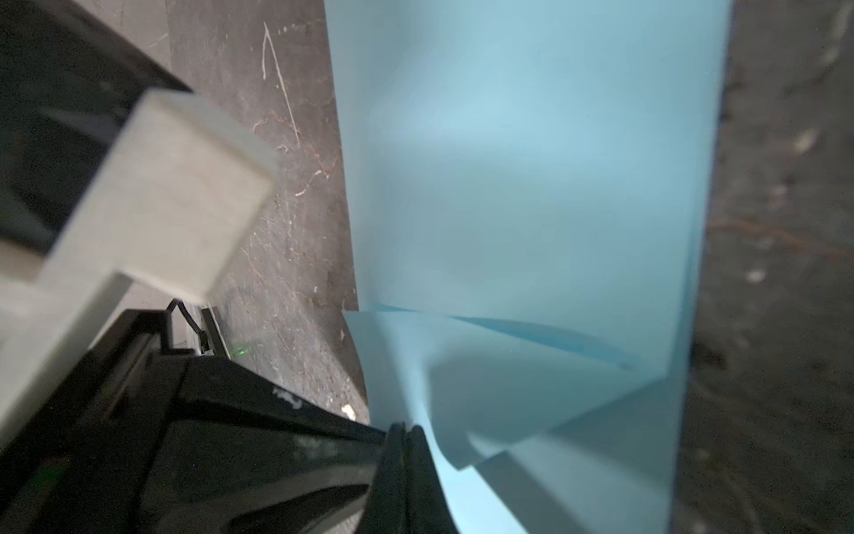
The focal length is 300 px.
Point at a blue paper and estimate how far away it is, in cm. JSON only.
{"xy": [529, 119], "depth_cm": 6.3}
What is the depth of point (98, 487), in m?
0.064
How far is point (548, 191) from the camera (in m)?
0.063
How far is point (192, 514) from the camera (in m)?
0.068
